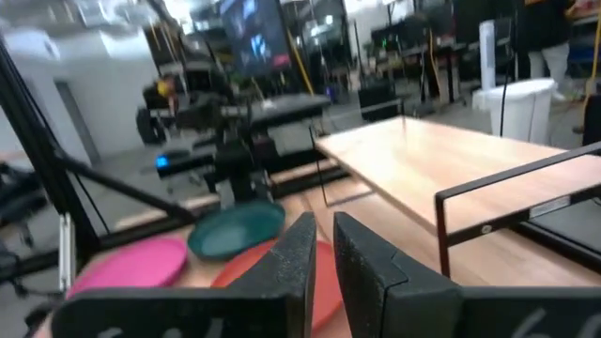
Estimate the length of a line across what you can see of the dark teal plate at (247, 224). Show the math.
Real size ≈ 18.9 cm
Edges: (191, 251), (282, 207)
Size in the image = sqrt((282 - 191)^2 + (251 - 207)^2) = 101 px
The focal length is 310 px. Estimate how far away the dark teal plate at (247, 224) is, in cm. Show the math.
Distance = focal length * real size / size in the image = 310 * 18.9 / 101 = 58.0 cm
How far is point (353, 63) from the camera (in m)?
4.01
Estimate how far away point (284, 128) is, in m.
1.17
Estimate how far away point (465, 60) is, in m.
3.52
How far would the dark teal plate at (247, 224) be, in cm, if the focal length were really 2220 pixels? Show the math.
Distance = focal length * real size / size in the image = 2220 * 18.9 / 101 = 415.4 cm
